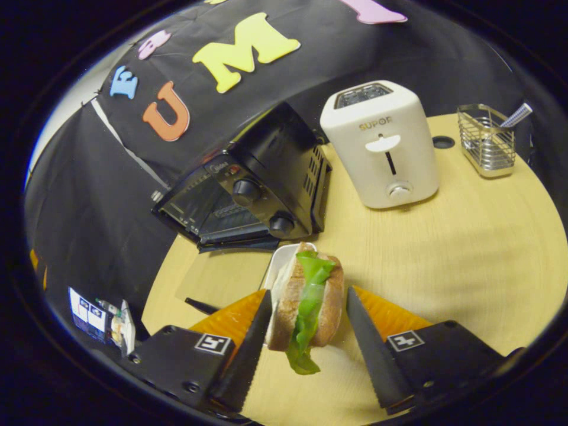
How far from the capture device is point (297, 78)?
405 mm

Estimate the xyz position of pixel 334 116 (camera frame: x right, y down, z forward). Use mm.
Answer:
(53, -121, 179)

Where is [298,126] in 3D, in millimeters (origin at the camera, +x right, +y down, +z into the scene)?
(23, -181, 315)

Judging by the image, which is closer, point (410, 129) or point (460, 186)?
point (410, 129)

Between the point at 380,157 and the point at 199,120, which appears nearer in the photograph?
the point at 380,157

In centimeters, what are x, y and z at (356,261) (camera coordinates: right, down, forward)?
(9.1, 7.0, 22.1)

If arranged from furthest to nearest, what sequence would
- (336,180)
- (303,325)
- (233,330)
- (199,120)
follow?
(199,120), (336,180), (303,325), (233,330)

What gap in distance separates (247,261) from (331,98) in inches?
14.47

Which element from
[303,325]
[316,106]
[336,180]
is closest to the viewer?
[303,325]

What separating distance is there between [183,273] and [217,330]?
1.754 feet

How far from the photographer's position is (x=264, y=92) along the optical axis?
18.35 inches

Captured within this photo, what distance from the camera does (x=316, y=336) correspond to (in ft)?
0.324

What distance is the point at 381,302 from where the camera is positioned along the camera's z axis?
10.0 cm

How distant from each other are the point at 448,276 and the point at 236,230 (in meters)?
0.361

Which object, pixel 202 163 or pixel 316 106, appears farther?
pixel 316 106

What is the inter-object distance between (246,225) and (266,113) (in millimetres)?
233

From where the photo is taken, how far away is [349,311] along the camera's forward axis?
0.394 feet

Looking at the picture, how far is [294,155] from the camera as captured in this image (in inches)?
10.74

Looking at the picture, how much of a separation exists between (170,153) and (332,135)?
95.1cm

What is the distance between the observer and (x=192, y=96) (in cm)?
52.7

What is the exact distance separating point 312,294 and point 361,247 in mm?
142

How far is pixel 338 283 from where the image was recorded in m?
0.126

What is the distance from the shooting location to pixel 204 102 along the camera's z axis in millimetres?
542
